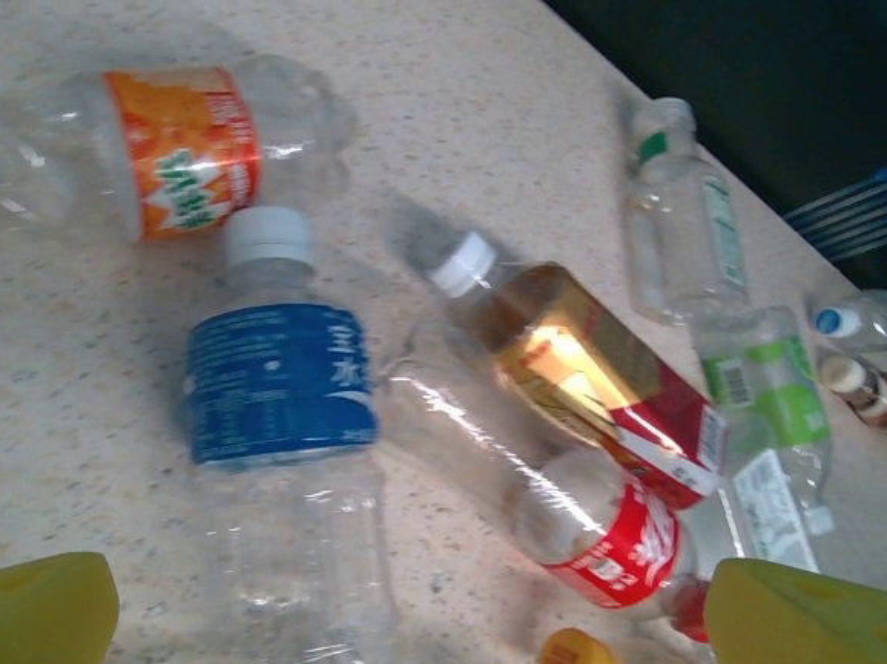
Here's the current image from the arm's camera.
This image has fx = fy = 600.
Operator: Name the horizontal side of the blue-labelled bottle at (x=283, y=460), as seen in the picture, where the gripper is.
[A] right
[B] left
Robot: A
Operator: So if the orange-labelled bottle at (x=171, y=146) were to go to where the blue-labelled bottle at (x=283, y=460) is, what's that move in the camera's left/right, up/down and forward/back?
[A] 0.04 m to the right, 0.10 m up, 0.00 m back
[B] 0.04 m to the left, 0.10 m down, 0.00 m back
[C] 0.04 m to the right, 0.10 m down, 0.00 m back
[D] 0.04 m to the left, 0.10 m up, 0.00 m back
Robot: C
